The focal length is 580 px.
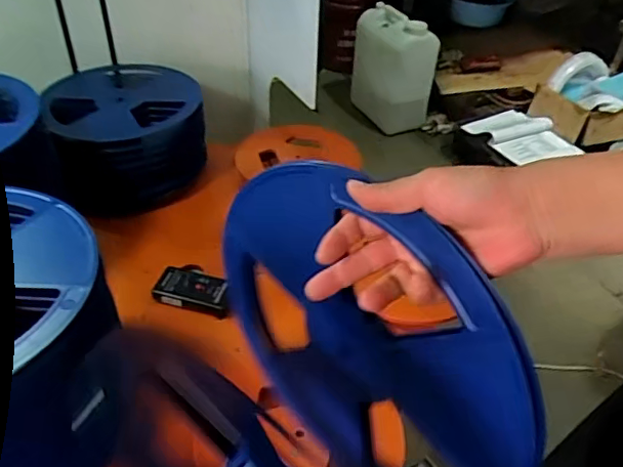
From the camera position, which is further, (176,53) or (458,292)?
(176,53)

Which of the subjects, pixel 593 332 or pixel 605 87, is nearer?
pixel 593 332

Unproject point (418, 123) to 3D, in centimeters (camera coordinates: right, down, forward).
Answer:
(39.8, -40.9, 214.2)

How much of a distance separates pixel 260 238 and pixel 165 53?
35.74 inches

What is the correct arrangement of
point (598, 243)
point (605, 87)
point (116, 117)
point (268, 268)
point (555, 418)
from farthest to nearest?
point (605, 87) → point (555, 418) → point (116, 117) → point (268, 268) → point (598, 243)

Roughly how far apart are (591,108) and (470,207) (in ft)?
5.72

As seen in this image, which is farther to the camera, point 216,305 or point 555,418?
point 555,418

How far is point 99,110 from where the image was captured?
1.07m

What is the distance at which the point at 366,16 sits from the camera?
78.10 inches

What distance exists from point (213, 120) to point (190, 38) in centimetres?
22.2

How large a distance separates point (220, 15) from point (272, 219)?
2.785 ft

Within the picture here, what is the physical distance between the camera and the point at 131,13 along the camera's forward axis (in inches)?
46.68

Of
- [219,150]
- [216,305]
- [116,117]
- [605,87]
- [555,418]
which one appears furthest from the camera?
[605,87]

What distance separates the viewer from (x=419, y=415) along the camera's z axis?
0.46 metres

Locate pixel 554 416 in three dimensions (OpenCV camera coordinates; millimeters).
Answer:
(602, 453, 1428)

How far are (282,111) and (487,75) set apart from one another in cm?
113.0

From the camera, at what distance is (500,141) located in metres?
1.91

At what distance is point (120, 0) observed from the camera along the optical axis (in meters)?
1.16

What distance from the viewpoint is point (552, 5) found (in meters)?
2.08

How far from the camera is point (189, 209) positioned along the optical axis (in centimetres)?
118.3

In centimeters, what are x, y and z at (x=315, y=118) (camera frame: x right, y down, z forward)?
(0.8, -26.1, 130.5)

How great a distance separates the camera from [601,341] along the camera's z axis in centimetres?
144.4

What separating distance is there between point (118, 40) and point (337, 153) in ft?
1.72
